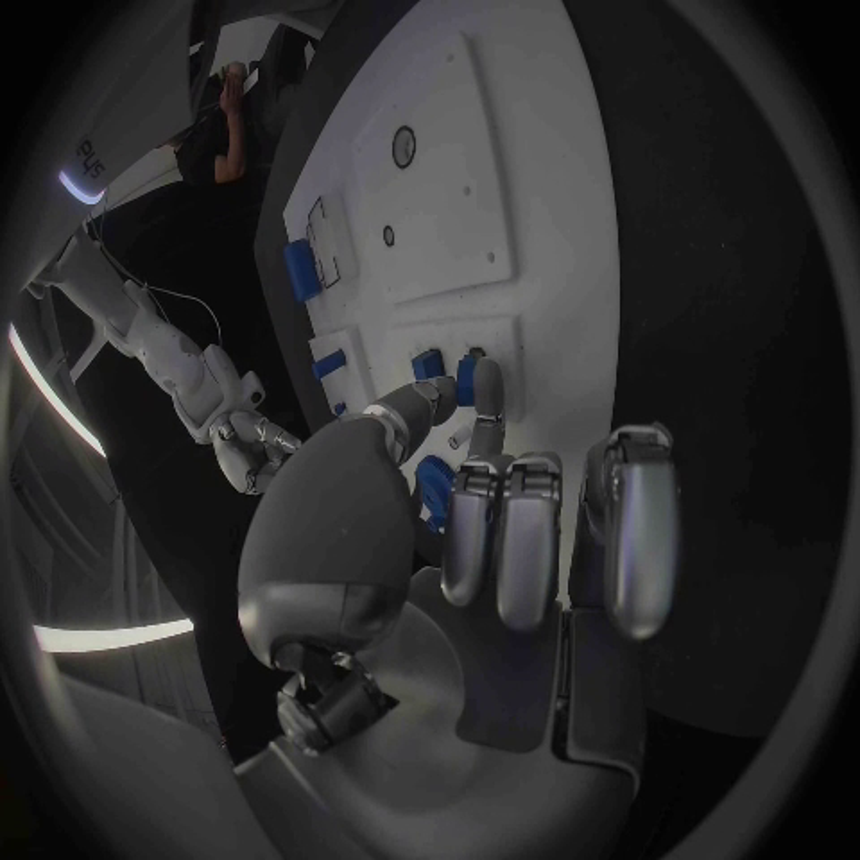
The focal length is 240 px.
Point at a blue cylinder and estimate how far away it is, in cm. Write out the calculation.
Location: (296, 255)
Edge pixels: (295, 242), (309, 298)
Size in the image = √((309 - 295)² + (298 - 242)²) = 58 px
Physical size ≈ 6.1 cm
Distance from the camera = focal length × physical size / size in the image = 240 × 6.1 / 58 = 25.2 cm
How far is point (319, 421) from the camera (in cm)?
55.0
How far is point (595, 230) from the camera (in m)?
0.08
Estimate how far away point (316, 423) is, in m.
0.59
